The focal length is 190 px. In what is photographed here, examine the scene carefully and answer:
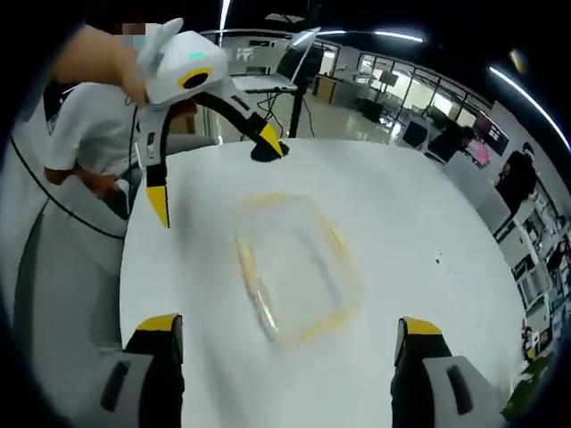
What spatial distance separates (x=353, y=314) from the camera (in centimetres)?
23.3

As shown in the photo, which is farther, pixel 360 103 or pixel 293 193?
pixel 360 103

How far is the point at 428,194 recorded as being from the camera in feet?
1.558

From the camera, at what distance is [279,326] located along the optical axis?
0.214 metres

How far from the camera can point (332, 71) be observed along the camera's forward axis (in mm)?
3735

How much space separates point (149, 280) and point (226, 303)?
0.423 ft

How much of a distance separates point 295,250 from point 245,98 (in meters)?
0.224

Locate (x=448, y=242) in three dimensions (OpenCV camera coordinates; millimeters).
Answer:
(418, 40, 351)

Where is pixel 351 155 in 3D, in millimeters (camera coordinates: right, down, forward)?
(203, -223, 528)

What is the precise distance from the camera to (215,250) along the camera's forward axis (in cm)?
27.2

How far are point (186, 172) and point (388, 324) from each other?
0.501 metres

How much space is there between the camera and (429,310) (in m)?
0.238

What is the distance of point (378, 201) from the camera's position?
15.78 inches

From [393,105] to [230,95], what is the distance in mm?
5282

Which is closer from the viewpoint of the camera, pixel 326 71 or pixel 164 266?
pixel 164 266

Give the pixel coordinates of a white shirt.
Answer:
(89, 125)

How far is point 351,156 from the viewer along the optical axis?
0.522m

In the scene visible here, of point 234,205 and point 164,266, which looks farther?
point 234,205
